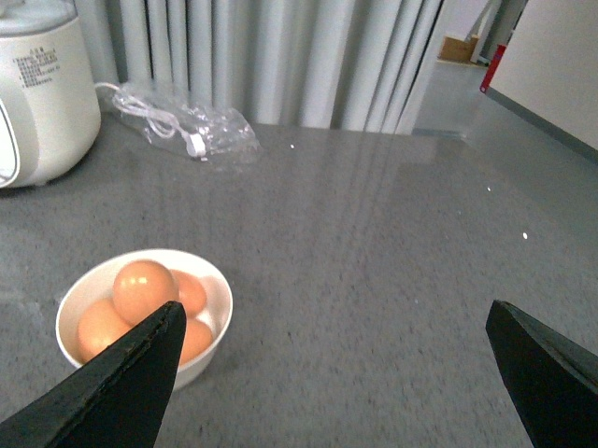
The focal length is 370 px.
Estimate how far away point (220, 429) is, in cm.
25.3
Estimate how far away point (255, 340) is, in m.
0.316
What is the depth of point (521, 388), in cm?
8.6
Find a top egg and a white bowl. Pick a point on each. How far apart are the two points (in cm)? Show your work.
Top egg: pixel (144, 287), depth ≈ 24.5 cm
White bowl: pixel (94, 287), depth ≈ 28.5 cm
Gap across the image ≈ 5.6 cm
Depth gap = 28.5 − 24.5 = 4.0 cm
Total distance = √(gap across the image² + depth gap²) = √(5.6² + 4.0²) = 6.9 cm
